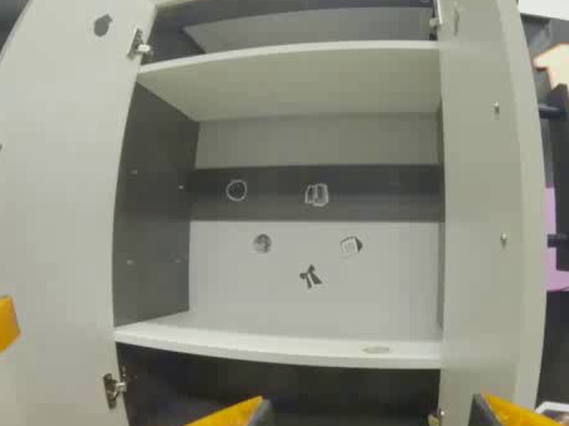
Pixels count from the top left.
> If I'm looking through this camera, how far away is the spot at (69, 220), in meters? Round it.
0.47 m
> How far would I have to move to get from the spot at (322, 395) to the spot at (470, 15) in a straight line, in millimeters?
686 mm
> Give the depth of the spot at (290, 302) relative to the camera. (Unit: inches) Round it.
28 in
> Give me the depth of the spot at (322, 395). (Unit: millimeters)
654 mm
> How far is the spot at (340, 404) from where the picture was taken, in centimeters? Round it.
64 cm
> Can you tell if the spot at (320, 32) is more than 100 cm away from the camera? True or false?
False
